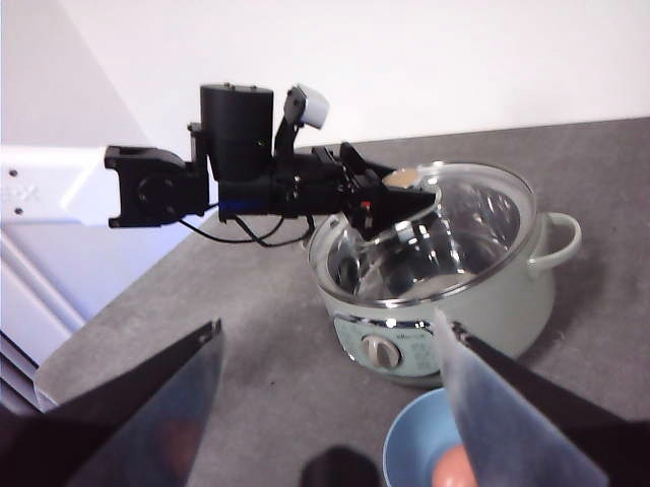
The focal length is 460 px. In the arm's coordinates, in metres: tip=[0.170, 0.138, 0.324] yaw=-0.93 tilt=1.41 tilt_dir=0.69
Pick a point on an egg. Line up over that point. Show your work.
Egg: pixel (454, 469)
Going straight down, the gripper lands: below the image
Gap right in the image ≈ 0.014 m
Gap up in the image ≈ 0.118 m
Image right, in the arm's axes = (cos(yaw), sin(yaw)) = (cos(-0.93), sin(-0.93)) = (0.598, -0.802)
Image up, in the arm's axes = (-sin(yaw), cos(yaw)) = (0.802, 0.598)
Move = gap right × image right + gap up × image up = 0.014 × (0.598, -0.802) + 0.118 × (0.802, 0.598) = (0.103, 0.059) m
Goal = tip + move = (0.170, 0.138) + (0.103, 0.059) = (0.273, 0.197) m
Distance to move = √(0.103² + 0.059²) = 0.119 m
Lined up before moving (within 0.02 m)? 0.119 ≥ 0.02, so no
